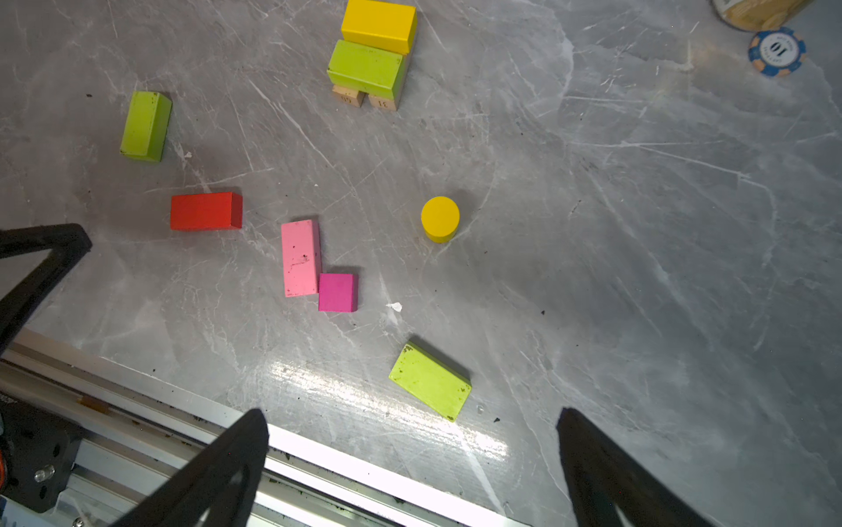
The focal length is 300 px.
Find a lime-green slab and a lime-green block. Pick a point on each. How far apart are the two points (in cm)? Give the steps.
Lime-green slab: at (364, 68), depth ≈ 24.8 cm
Lime-green block: at (144, 134), depth ≈ 28.2 cm
Gap in the image plane ≈ 21.9 cm
Depth gap = 28.2 - 24.8 = 3.4 cm
Total distance = √(gap in the image plane² + depth gap²) = √(21.9² + 3.4²) = 22.2 cm
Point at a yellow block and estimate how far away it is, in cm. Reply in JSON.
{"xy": [378, 24], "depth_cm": 25.1}
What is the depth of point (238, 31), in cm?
30.0
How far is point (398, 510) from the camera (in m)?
0.24
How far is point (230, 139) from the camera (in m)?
0.29
